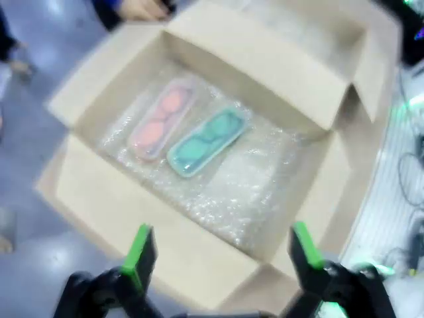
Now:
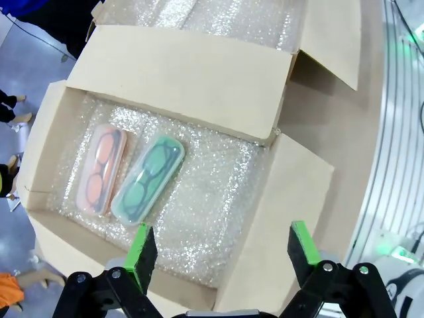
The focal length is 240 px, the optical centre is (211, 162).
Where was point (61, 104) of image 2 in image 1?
[144, 45]
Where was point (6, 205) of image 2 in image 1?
out of view
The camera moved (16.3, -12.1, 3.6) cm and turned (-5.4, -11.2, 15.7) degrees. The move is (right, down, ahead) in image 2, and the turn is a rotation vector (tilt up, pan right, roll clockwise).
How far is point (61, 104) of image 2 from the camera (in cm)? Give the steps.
Match in image 1: (144, 45)
Lens distortion: too large to triangulate
Depth by eye ≈ 37.0 cm
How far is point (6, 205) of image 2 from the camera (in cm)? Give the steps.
Match in image 1: out of view, so can't triangulate
Depth by eye ≈ 151.7 cm
